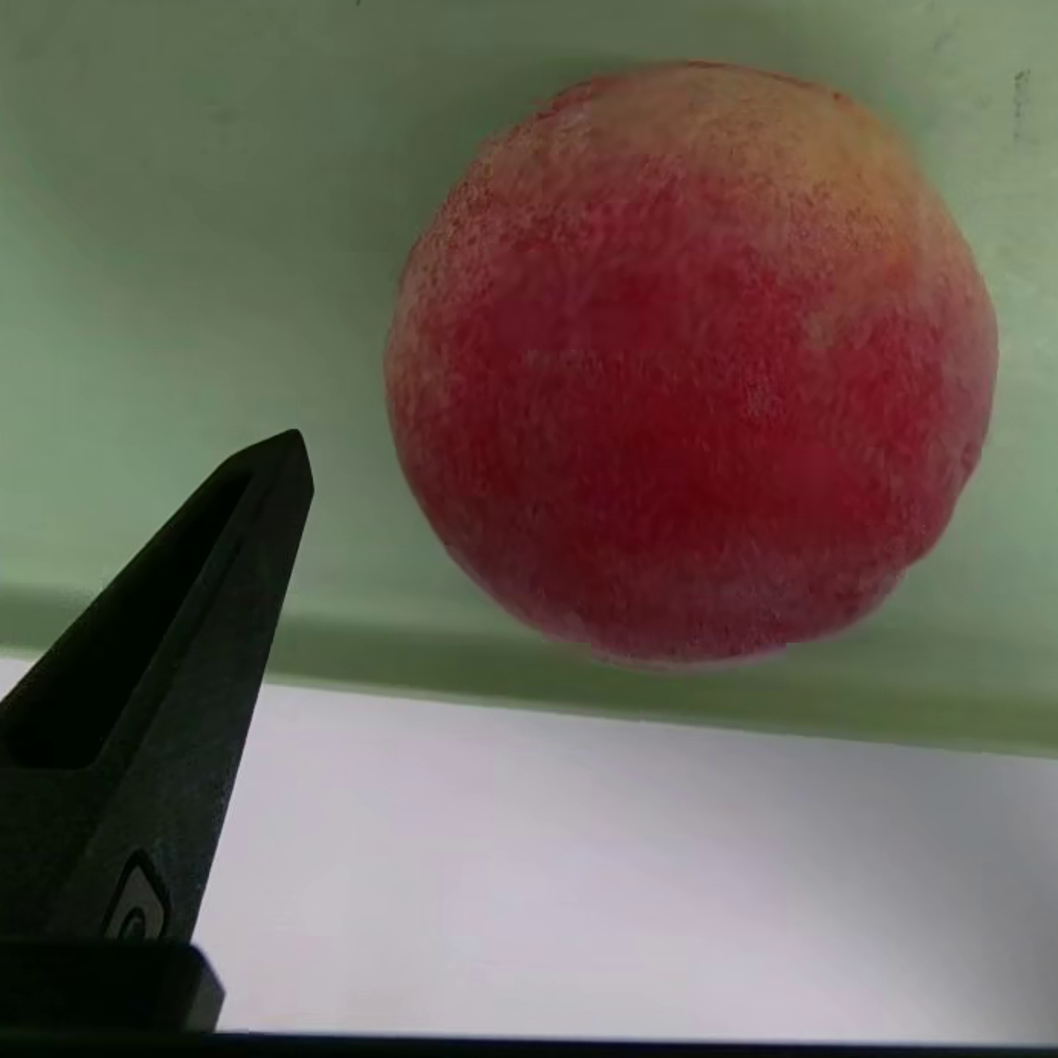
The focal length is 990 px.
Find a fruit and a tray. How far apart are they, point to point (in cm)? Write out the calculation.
Fruit: pixel (695, 335), depth: about 9.1 cm
Tray: pixel (153, 144), depth: about 14.6 cm
Offset in the image plane: about 8.4 cm
Depth offset = 14.6 - 9.1 = 5.5 cm
Total distance = sqrt(offset in the image plane^2 + depth offset^2) = sqrt(8.4^2 + 5.5^2) = 10.0 cm
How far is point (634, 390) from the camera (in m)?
0.092
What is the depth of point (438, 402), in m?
0.102
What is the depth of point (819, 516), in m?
0.096
